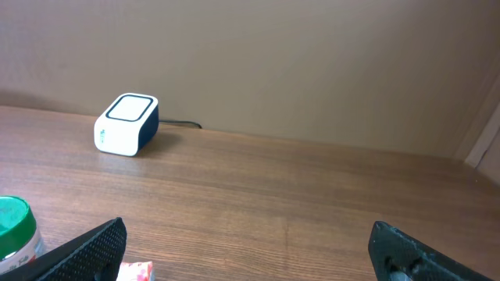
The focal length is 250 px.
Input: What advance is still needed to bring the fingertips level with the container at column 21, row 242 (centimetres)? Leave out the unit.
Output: 8.6
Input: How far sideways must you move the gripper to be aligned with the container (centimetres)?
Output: left by 19.4
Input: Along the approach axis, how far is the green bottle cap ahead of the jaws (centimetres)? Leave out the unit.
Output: 9.1
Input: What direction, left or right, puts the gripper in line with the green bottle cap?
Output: left
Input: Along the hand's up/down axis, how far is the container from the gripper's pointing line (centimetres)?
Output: down by 9.8
